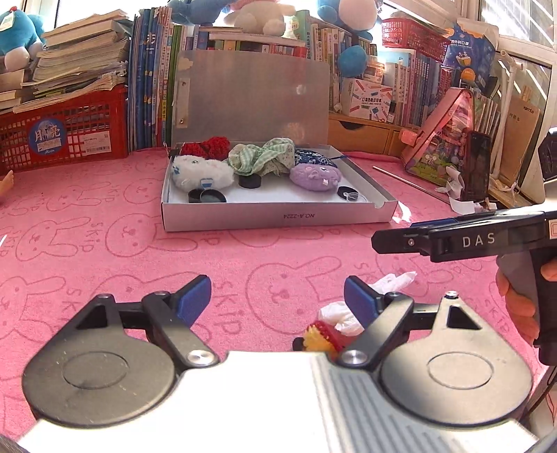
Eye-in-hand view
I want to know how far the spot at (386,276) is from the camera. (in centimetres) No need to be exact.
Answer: 23 centimetres.
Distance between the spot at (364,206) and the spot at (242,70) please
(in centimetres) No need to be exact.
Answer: 36 centimetres.
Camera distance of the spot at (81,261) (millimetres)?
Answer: 205 millimetres.
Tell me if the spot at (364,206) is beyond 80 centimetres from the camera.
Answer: No.
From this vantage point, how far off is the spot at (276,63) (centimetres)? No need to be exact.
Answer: 47 centimetres.
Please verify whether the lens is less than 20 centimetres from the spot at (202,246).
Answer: No.
